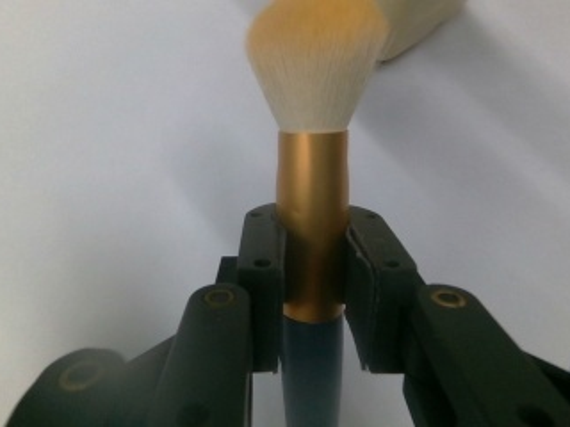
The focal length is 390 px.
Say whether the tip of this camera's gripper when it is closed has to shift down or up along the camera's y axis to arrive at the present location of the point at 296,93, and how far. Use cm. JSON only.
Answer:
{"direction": "up", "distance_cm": 2.8}

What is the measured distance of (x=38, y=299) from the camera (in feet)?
0.545

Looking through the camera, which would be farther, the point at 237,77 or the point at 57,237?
the point at 237,77

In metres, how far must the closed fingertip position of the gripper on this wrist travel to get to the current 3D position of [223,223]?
0.074

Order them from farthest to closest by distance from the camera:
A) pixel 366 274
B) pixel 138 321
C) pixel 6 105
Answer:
pixel 6 105 → pixel 138 321 → pixel 366 274

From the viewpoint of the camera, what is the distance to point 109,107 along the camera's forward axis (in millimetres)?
188

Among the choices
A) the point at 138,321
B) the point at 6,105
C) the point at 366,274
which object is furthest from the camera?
the point at 6,105

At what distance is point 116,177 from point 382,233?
14.0 cm

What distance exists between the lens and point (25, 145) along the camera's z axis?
18.2 centimetres

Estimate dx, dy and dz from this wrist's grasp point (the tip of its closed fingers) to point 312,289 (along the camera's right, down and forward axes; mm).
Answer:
(0, 11, -26)

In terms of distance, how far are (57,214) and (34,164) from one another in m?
0.028

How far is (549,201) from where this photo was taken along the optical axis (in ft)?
0.616

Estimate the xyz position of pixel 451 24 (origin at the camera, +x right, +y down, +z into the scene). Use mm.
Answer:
(90, -103, 210)

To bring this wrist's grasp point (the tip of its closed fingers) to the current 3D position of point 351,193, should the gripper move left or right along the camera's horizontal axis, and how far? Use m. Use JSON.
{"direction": "right", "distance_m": 0.026}

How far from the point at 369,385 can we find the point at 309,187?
4.84 inches

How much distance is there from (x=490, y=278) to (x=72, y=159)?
20.3 centimetres

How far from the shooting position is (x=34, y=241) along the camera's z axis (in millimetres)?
172

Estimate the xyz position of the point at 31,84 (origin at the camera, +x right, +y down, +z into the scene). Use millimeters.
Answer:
(-127, -65, 189)

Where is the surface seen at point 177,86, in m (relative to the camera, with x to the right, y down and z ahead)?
(-0.054, -0.064, 0.193)

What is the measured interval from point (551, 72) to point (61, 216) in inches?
10.10

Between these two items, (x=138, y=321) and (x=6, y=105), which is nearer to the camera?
(x=138, y=321)

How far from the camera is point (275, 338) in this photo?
0.074 meters

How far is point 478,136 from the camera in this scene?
194mm

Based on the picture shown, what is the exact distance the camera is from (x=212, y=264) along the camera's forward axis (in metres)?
0.173

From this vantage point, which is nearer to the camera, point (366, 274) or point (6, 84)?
point (366, 274)

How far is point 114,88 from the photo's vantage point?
0.627ft

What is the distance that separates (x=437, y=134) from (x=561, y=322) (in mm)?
102
